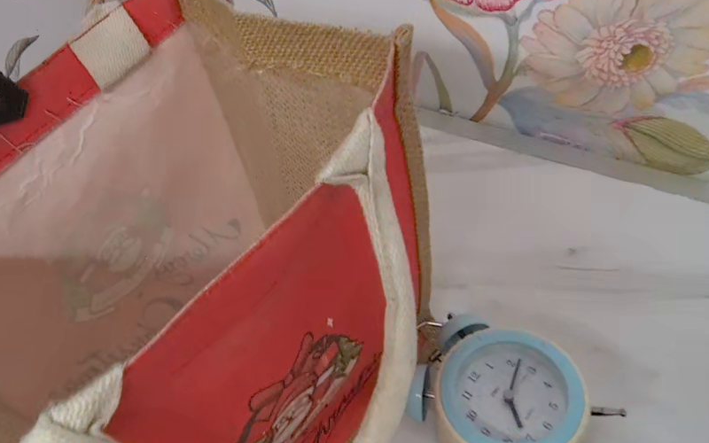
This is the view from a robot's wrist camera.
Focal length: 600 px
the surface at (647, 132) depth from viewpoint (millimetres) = 506
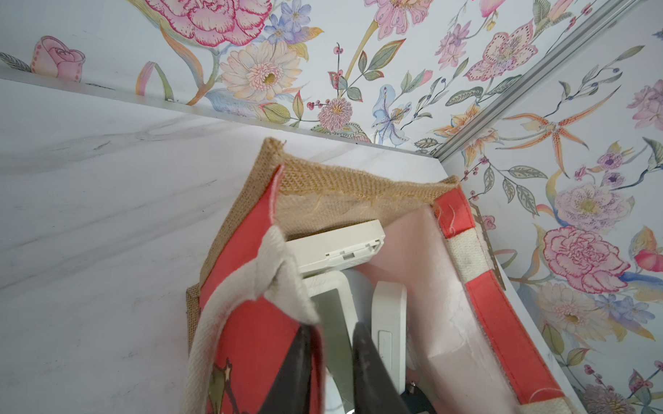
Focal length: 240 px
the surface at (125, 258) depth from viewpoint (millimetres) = 264
